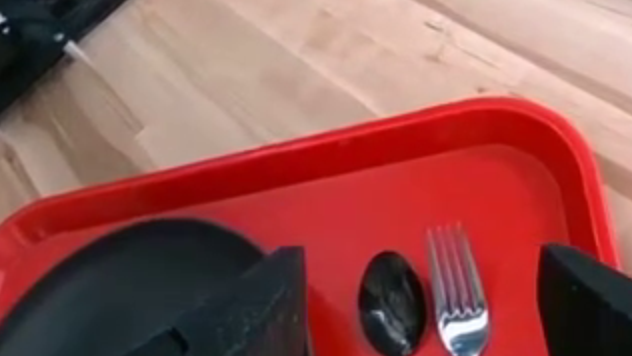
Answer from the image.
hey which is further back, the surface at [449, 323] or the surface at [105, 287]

surface at [105, 287]

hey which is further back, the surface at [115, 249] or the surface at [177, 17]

surface at [177, 17]

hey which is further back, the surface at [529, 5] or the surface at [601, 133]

surface at [529, 5]

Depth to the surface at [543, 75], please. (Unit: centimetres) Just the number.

40.0

